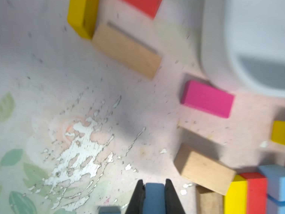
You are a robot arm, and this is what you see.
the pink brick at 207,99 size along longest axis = 6.1 cm
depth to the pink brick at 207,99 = 14.7 cm
